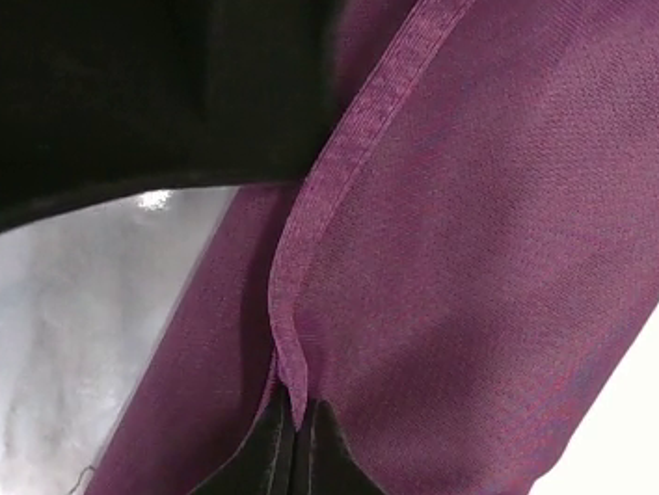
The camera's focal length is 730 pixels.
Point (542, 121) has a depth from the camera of 14.1 cm.
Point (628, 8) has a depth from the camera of 14.0 cm.
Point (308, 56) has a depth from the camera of 10.8 cm.
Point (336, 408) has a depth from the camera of 14.9 cm.
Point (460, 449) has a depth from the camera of 15.4 cm.
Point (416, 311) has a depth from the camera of 14.8 cm.
